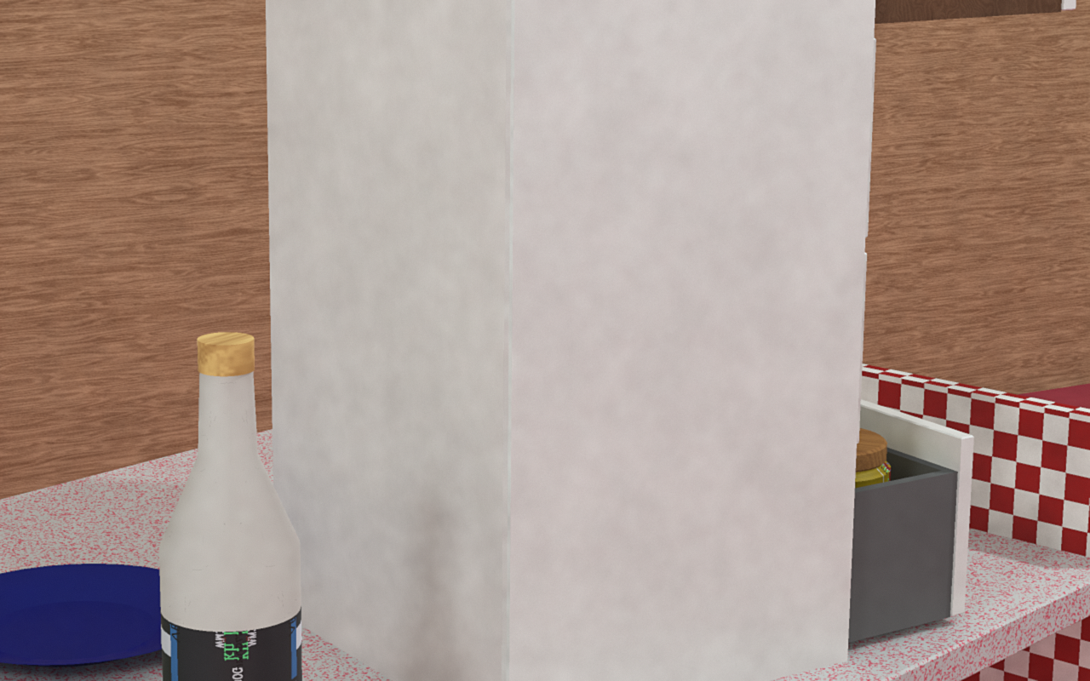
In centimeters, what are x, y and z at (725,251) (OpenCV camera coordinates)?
(11.4, -5.7, 152.6)

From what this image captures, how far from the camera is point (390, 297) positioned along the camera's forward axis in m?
1.555

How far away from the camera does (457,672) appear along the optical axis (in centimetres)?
154.1

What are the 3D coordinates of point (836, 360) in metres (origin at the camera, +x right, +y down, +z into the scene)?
(0.194, 0.013, 1.599)

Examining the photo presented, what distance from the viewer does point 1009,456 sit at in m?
1.920

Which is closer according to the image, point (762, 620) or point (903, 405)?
point (762, 620)

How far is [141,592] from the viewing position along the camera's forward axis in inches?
69.00

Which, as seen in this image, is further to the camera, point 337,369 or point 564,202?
point 337,369

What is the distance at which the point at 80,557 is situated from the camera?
185.8cm

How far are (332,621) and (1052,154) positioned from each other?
12.719 ft

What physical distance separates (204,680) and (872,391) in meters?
0.859

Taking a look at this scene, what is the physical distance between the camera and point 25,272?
4158 millimetres

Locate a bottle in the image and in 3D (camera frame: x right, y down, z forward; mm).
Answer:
[229,542], at (-167, 107, 1269)

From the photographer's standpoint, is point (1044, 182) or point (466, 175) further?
point (1044, 182)

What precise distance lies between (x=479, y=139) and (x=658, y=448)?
236mm

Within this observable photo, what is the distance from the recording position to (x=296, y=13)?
1.613 metres

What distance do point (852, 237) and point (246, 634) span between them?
526 mm

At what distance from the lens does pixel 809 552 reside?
63.77 inches
